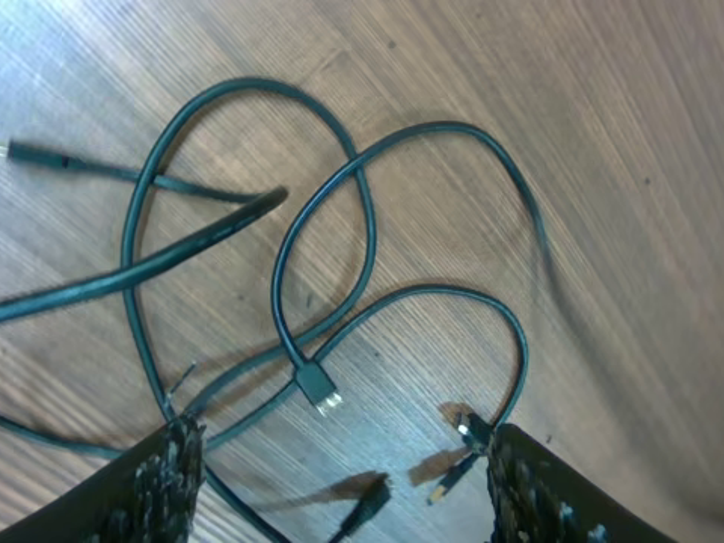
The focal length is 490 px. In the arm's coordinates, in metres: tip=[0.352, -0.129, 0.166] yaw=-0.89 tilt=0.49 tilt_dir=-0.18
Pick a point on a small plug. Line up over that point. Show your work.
Small plug: pixel (319, 389)
Spot straight below the gripper: (224, 289)
Error right in the image ≈ 0.050 m
Error up in the image ≈ -0.060 m
Image right, in the arm's axes = (cos(yaw), sin(yaw)) = (cos(-0.89), sin(-0.89)) = (0.629, -0.777)
Image up, in the arm's axes = (-sin(yaw), cos(yaw)) = (0.777, 0.629)
Move = error right × image right + error up × image up = 0.050 × (0.629, -0.777) + (-0.060) × (0.777, 0.629) = (-0.015, -0.077) m
Target = tip + move = (0.352, -0.129) + (-0.015, -0.077) = (0.337, -0.206) m
Length of the move = √((-0.015)² + (-0.077)²) = 0.078 m
Lined up to begin with (within 0.02 m)? 0.078 ≥ 0.02, so no
